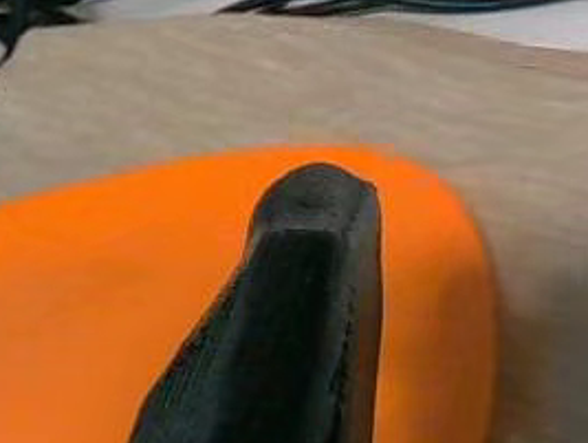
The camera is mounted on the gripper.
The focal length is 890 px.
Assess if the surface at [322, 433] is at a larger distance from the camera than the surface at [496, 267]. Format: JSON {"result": false}
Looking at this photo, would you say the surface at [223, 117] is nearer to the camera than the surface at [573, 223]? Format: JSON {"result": false}
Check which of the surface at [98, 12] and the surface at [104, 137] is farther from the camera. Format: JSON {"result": "surface at [98, 12]"}
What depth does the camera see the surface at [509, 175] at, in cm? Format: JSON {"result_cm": 25.4}
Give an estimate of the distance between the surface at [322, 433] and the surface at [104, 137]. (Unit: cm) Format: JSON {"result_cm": 29.4}
